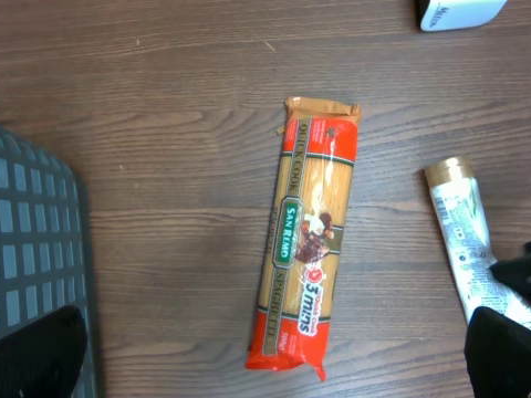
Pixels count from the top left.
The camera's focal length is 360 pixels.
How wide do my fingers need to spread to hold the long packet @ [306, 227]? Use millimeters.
84
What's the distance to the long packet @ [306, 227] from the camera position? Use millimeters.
401
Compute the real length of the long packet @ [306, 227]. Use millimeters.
311
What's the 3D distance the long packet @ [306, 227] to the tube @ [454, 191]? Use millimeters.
164
